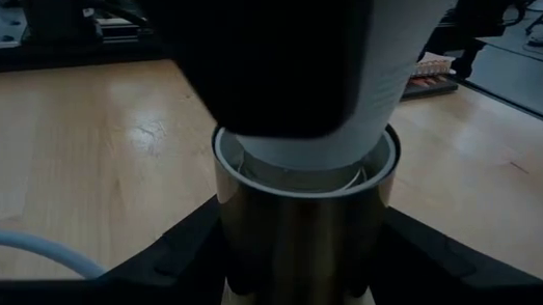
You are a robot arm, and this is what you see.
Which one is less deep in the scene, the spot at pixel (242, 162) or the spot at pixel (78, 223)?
spot at pixel (242, 162)

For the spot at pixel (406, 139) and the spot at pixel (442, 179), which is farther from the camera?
spot at pixel (406, 139)

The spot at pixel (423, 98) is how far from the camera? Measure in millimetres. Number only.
298

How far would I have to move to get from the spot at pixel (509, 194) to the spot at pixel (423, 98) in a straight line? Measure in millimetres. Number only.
126

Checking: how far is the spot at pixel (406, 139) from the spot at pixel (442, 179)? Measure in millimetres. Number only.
45

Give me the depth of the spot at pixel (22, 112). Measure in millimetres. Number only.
227

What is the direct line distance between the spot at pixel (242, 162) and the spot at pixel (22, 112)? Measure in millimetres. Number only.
231

